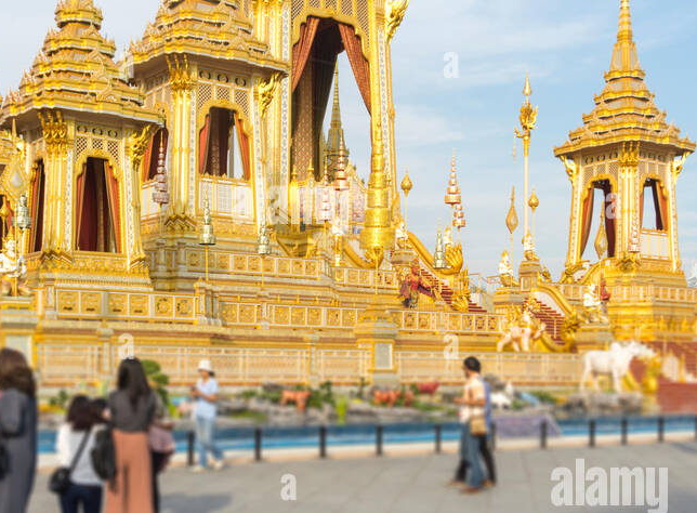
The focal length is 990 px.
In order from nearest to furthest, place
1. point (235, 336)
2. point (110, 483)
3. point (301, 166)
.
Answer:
point (110, 483) < point (235, 336) < point (301, 166)

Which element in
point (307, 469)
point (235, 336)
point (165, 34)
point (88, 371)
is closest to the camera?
point (307, 469)

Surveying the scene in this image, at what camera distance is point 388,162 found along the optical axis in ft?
116

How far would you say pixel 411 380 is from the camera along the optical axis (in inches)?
983

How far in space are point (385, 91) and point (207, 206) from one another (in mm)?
9704

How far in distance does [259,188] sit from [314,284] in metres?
3.78

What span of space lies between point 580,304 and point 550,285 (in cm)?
142

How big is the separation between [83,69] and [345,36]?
1328 centimetres

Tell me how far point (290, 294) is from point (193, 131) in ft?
19.1

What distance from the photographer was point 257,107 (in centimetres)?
3123

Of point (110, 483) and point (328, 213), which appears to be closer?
point (110, 483)

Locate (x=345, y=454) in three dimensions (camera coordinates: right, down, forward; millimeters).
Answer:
(-54, 3402, 17133)

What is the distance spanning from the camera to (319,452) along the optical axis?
1689 cm

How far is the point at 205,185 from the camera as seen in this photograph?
29798 mm

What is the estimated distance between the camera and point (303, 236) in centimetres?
3259

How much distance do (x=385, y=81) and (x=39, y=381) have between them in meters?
21.0

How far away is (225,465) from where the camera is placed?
1557 centimetres

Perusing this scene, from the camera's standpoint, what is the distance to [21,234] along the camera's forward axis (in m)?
20.8

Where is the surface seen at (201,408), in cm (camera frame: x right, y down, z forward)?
(-225, 233, 1510)

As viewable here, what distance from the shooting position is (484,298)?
120 ft

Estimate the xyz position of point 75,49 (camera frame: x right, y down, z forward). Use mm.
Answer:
(-6938, -5263, 24857)

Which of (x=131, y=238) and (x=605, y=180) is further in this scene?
(x=605, y=180)
